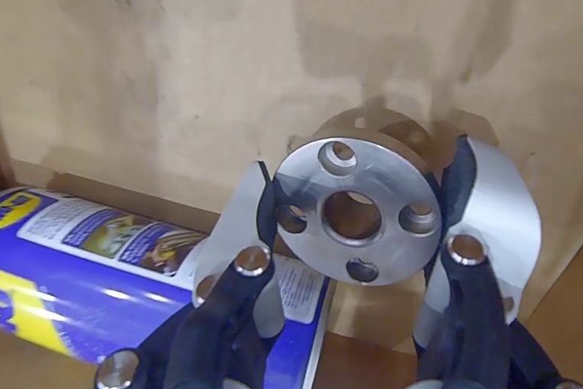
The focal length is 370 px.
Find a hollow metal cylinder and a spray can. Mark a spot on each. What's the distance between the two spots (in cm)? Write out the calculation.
Hollow metal cylinder: pixel (357, 207), depth ≈ 13.1 cm
Spray can: pixel (82, 278), depth ≈ 13.9 cm
Gap in the image plane ≈ 10.8 cm
Depth gap = 13.9 − 13.1 = 0.8 cm
Straight-line distance = √(gap in the image plane² + depth gap²) = √(10.8² + 0.8²) = 10.8 cm
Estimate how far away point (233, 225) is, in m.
0.099
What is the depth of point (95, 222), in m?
0.156
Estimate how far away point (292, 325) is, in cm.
13.6
